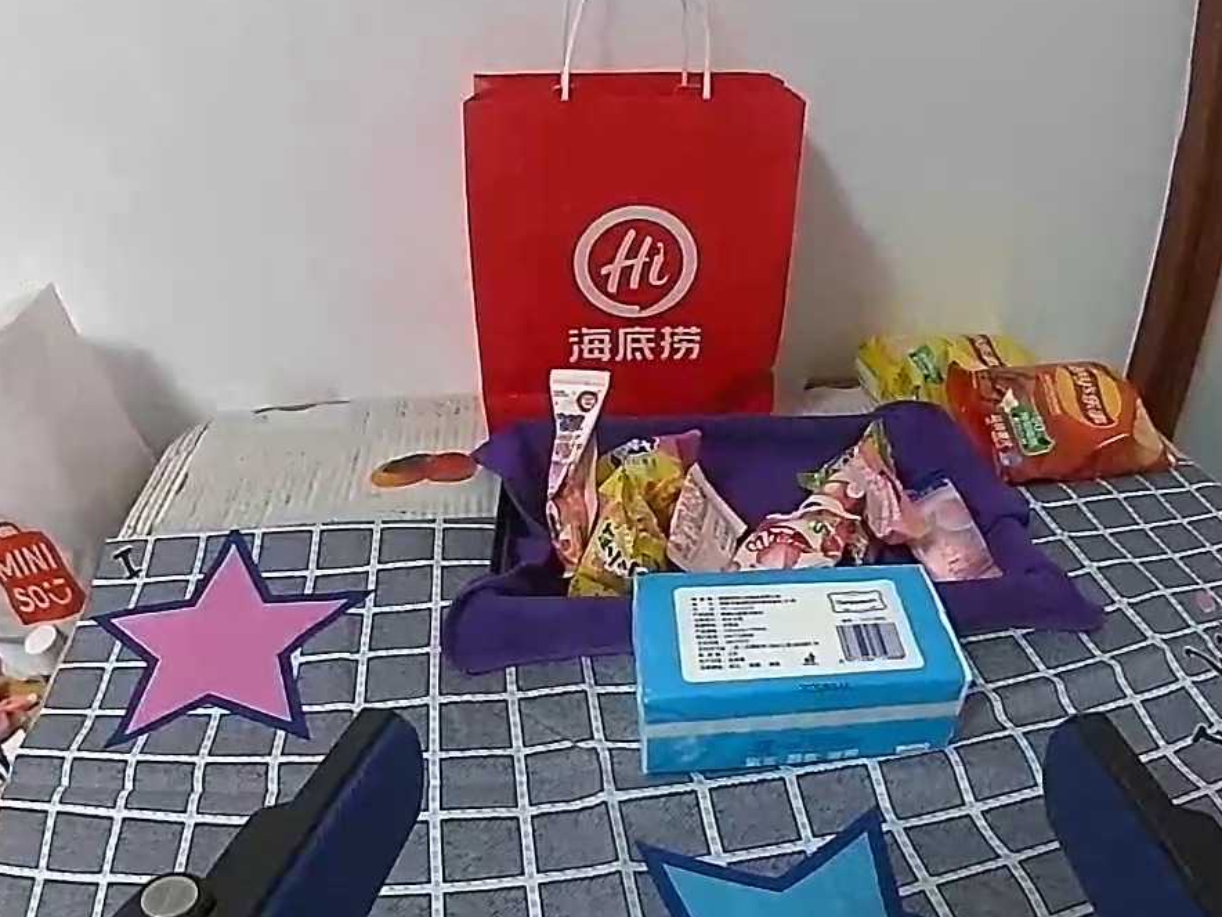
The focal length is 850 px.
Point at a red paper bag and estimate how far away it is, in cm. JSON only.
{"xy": [628, 204], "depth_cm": 54.1}
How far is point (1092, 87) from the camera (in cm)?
69.3
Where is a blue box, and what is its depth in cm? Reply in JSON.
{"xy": [759, 665], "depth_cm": 38.2}
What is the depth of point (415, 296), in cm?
66.0
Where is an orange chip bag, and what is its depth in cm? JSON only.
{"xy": [1051, 422], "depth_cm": 63.7}
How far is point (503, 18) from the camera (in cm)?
55.2
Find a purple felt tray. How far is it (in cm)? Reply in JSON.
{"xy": [513, 616], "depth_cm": 43.9}
